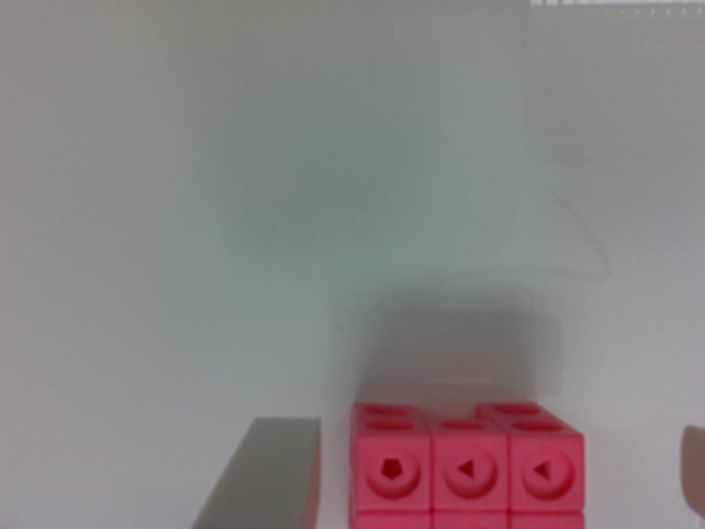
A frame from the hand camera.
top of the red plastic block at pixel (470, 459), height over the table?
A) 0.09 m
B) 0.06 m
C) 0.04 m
C

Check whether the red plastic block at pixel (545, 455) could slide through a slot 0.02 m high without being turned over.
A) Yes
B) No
B

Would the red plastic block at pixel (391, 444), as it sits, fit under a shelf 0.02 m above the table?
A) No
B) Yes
A

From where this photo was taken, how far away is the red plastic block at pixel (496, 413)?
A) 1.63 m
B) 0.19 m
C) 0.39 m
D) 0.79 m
B

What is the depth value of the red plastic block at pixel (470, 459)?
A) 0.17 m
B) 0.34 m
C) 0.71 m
A

